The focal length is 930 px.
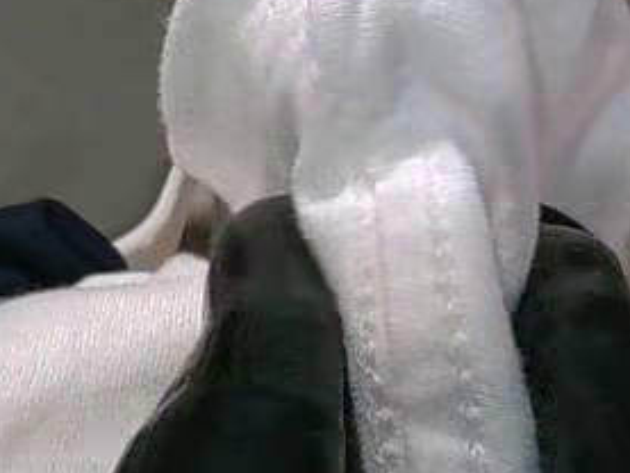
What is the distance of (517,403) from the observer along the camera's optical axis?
65 mm

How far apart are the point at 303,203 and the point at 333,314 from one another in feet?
0.038

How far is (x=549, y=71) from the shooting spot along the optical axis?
89mm

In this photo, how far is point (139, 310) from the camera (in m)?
0.114

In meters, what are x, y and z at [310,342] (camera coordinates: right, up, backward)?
(0.000, -0.007, -0.065)

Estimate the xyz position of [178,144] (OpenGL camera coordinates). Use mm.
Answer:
(-16, 11, -109)

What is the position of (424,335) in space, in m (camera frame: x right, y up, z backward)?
(0.008, -0.007, -0.067)

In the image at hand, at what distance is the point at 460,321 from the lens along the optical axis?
2.63 inches

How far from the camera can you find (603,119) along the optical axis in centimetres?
10.7

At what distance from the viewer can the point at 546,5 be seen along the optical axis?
8.5 cm

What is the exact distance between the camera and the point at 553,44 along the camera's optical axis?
3.43 inches

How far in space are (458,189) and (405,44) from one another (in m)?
0.013

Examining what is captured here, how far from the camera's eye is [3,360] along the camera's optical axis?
112 millimetres

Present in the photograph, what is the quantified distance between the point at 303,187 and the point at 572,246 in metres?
0.025

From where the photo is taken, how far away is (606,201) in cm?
11.4

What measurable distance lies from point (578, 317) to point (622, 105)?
4.8 cm
